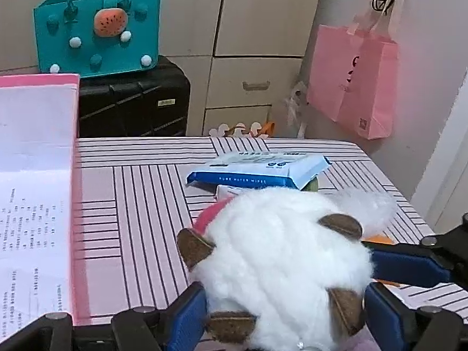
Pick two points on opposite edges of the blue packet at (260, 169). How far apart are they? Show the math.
Real size ≈ 13.2 cm
Edge pixels: (195, 168), (322, 171)
Apparent size = √((322 − 195)² + (171 − 168)²) = 127 px
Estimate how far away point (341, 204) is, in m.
0.357
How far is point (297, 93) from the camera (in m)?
1.380
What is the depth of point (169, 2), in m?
1.024
